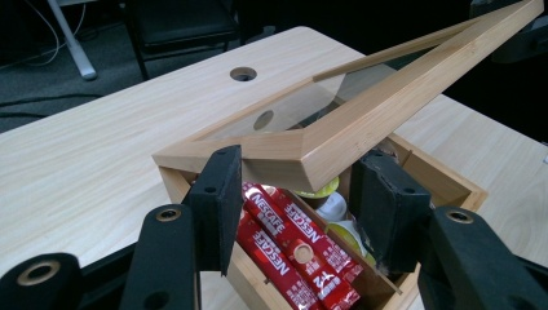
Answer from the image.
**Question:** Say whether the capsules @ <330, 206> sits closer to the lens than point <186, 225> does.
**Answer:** no

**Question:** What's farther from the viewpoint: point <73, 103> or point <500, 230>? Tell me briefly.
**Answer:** Of point <73, 103> and point <500, 230>, the one sitting further away is point <73, 103>.

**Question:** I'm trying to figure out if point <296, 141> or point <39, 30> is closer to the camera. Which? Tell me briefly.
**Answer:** Looking at point <296, 141> and point <39, 30>, what sits nearer the lens is point <296, 141>.

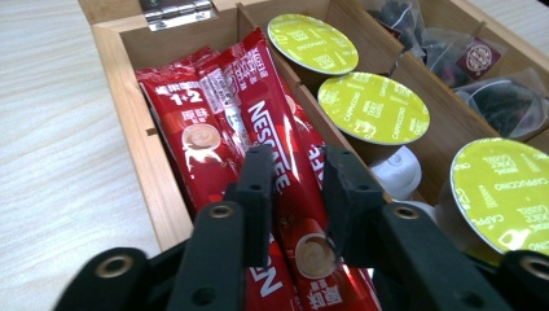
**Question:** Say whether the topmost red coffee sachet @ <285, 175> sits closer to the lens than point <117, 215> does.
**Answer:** yes

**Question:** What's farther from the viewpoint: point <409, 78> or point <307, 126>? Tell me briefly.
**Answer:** Of point <409, 78> and point <307, 126>, the one sitting further away is point <409, 78>.

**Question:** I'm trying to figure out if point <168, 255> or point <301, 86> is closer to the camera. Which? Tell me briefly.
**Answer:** Looking at point <168, 255> and point <301, 86>, what sits nearer the lens is point <168, 255>.

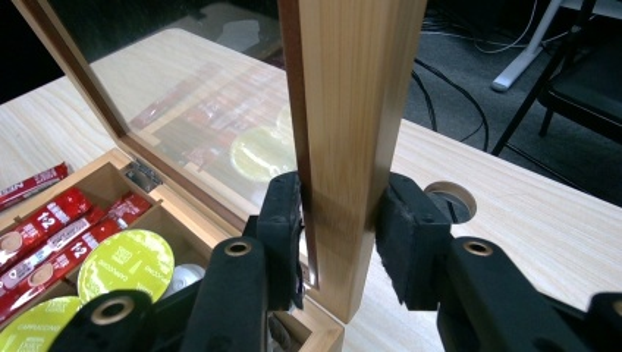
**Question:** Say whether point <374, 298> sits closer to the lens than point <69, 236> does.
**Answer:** no

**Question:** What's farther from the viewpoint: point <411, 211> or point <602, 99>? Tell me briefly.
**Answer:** Of point <411, 211> and point <602, 99>, the one sitting further away is point <602, 99>.

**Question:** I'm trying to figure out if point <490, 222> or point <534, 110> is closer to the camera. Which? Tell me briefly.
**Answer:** Looking at point <490, 222> and point <534, 110>, what sits nearer the lens is point <490, 222>.

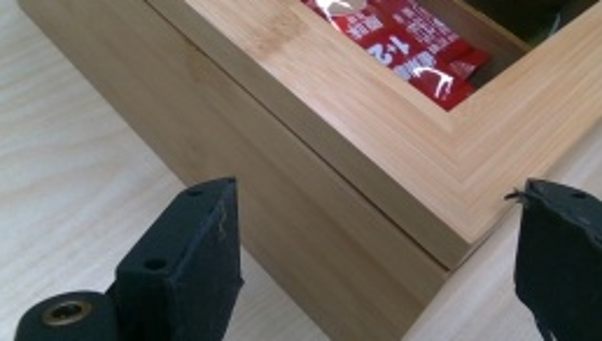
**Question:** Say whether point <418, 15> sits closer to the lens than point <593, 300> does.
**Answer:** no

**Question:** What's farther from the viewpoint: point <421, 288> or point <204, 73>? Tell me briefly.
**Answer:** Of point <421, 288> and point <204, 73>, the one sitting further away is point <204, 73>.

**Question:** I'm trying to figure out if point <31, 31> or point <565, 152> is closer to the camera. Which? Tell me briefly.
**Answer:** Looking at point <31, 31> and point <565, 152>, what sits nearer the lens is point <565, 152>.

